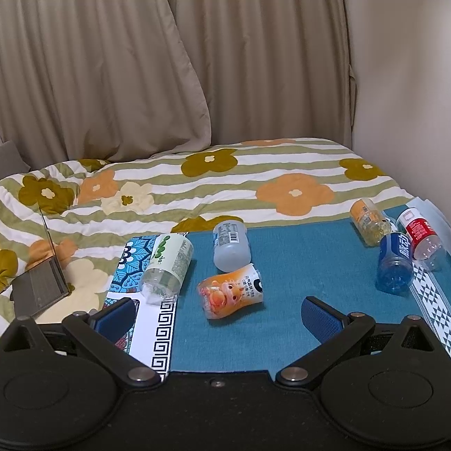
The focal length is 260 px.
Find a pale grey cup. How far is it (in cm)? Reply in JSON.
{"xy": [230, 246], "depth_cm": 40.3}
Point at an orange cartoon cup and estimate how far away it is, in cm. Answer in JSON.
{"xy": [232, 292], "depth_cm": 34.0}
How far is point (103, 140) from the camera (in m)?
1.439
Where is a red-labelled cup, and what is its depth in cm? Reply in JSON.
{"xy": [423, 237], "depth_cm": 35.9}
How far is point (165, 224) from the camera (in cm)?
90.9
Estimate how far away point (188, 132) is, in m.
1.357
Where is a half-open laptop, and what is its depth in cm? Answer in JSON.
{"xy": [40, 284], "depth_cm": 71.4}
